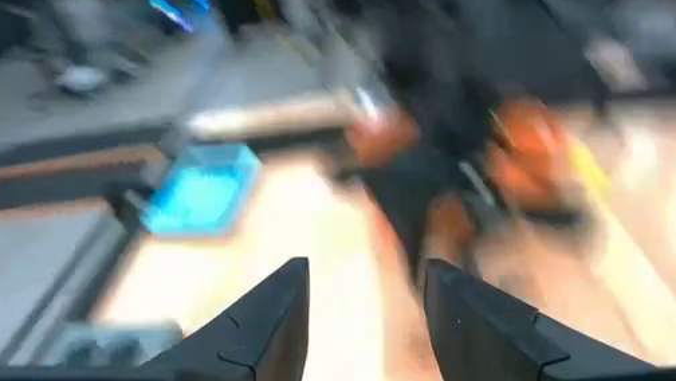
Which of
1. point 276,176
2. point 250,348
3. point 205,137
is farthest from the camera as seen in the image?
point 205,137

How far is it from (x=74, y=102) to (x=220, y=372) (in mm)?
4667

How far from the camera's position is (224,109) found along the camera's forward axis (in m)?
3.138

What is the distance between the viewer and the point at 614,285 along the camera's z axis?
36.6 centimetres

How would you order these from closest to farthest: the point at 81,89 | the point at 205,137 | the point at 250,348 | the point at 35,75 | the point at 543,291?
the point at 250,348, the point at 543,291, the point at 205,137, the point at 81,89, the point at 35,75

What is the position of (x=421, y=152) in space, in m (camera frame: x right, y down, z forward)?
(0.048, -0.022, 0.251)

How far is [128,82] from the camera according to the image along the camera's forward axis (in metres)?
4.163

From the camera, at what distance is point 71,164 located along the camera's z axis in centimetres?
287.9

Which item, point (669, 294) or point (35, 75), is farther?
point (35, 75)

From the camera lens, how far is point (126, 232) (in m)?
0.537

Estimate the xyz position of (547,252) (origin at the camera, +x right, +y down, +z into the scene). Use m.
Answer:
(0.199, 0.059, 0.409)

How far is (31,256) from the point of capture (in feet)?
6.854

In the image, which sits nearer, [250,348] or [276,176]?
[250,348]

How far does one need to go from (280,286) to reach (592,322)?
0.345 metres

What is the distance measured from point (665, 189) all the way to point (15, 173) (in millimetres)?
3550

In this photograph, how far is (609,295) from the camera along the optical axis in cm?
35.9

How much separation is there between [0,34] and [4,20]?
0.157 meters

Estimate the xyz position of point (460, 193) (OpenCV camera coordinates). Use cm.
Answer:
(7.6, 0.2, 26.8)

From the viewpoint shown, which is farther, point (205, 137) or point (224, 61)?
point (224, 61)

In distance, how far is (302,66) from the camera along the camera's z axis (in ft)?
11.649

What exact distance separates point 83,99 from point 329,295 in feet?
14.198

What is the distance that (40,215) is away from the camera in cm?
240.4

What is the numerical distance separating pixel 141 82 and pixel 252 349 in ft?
14.758
